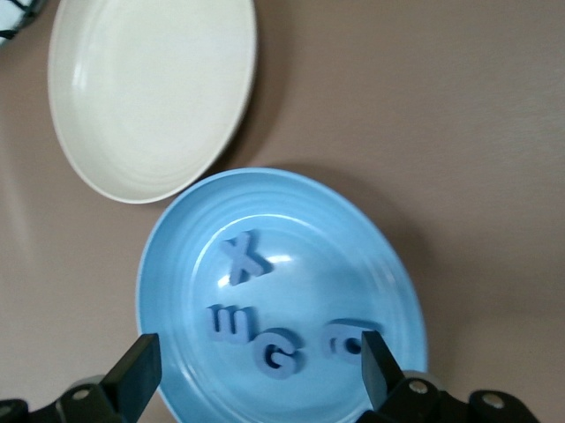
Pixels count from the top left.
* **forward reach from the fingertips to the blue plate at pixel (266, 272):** 6 cm.
